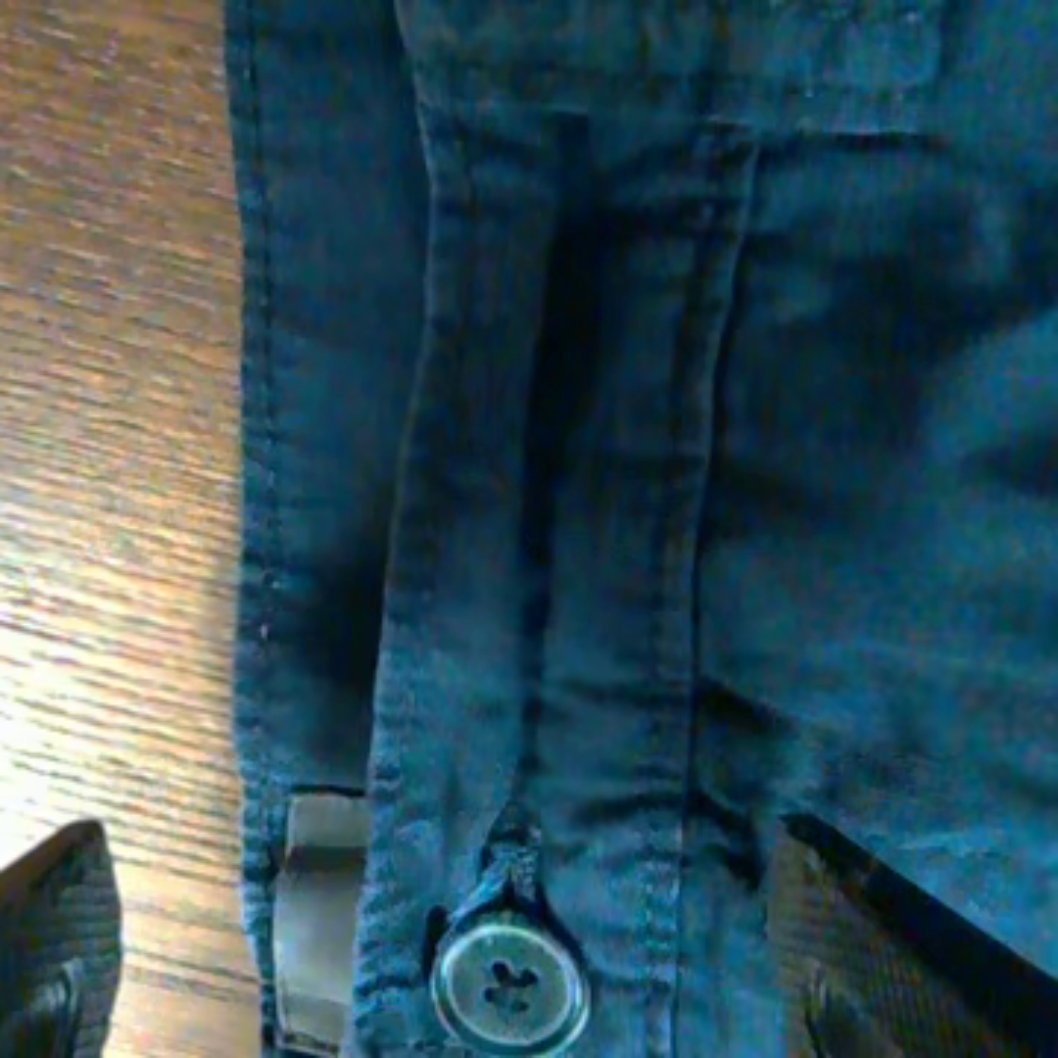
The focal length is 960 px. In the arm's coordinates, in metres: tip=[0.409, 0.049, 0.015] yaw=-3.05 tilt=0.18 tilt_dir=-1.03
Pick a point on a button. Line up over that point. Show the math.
Button: pixel (506, 980)
Going straight down, the gripper lands at: (452, 797)
Offset right in the image ~ 0.007 m
Offset up in the image ~ -0.023 m
Image right, in the arm's axes = (cos(yaw), sin(yaw)) = (cos(-3.05), sin(-3.05)) = (-0.996, -0.091)
Image up, in the arm's axes = (-sin(yaw), cos(yaw)) = (0.091, -0.996)
Move = offset right * image right + offset up * image up = 0.007 * (-0.996, -0.091) + (-0.023) * (0.091, -0.996) = (-0.009, 0.022) m
New position = tip + move = (0.409, 0.049) + (-0.009, 0.022) = (0.400, 0.071) m
Length of the move = sqrt((-0.009)**2 + 0.022**2) = 0.024 m
Already lined up (within 0.02 m)? 0.024 >= 0.02, so no
